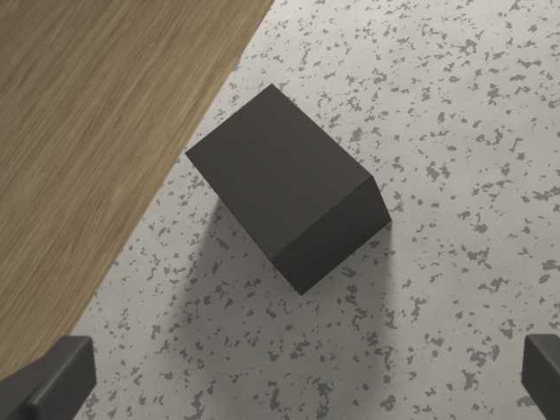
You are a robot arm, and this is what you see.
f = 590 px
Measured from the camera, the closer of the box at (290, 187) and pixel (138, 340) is the box at (290, 187).
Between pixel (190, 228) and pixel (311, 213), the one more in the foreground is pixel (311, 213).
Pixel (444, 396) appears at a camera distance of 39cm.
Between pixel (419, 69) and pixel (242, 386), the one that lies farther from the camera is pixel (419, 69).
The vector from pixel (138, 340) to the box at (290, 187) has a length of 19cm.
